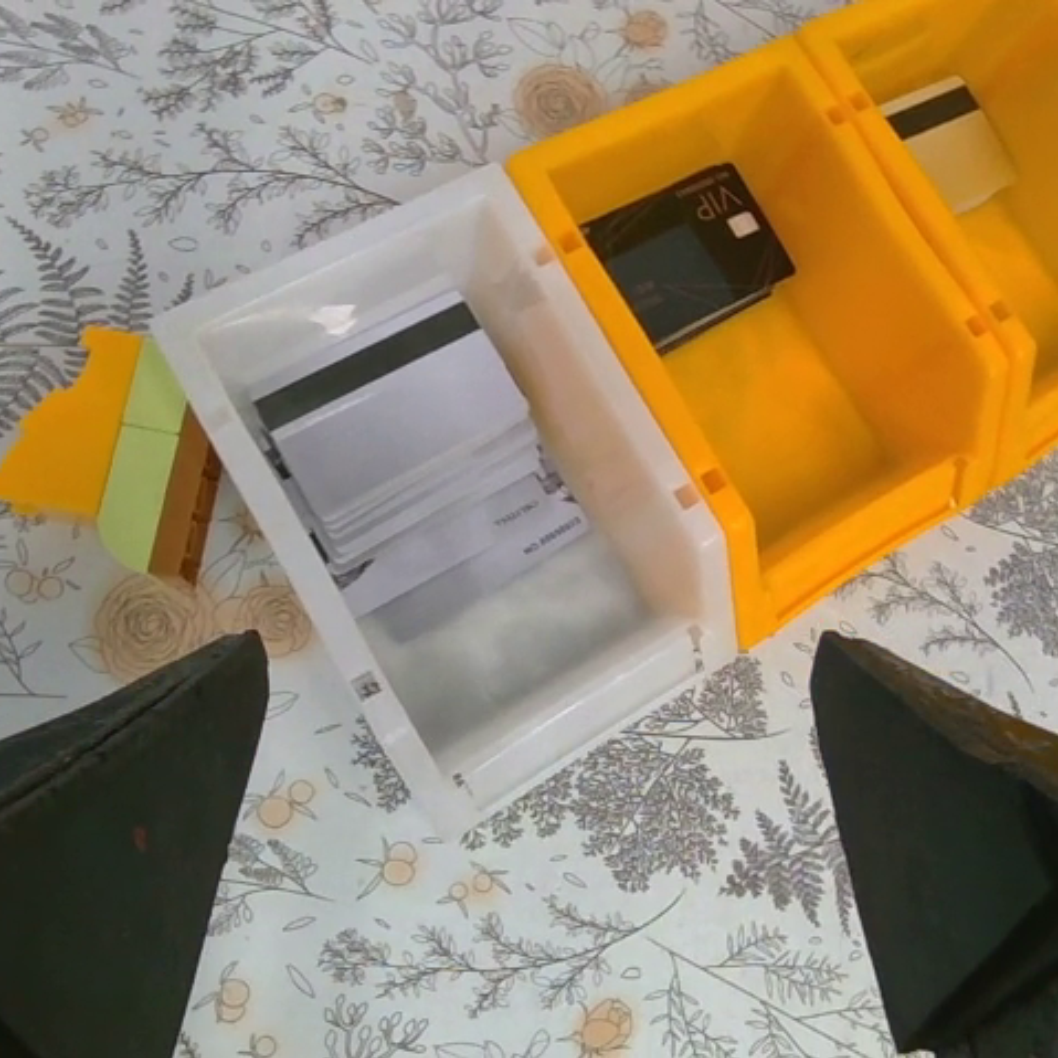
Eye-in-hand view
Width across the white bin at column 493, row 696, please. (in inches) 4.6 in
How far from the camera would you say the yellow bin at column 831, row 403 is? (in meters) 0.390 m
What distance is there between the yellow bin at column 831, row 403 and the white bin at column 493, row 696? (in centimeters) 18.2 cm
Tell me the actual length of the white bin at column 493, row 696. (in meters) 0.181 m
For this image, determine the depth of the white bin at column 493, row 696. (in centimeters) 34.8 cm
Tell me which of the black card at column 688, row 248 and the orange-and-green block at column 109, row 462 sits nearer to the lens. the orange-and-green block
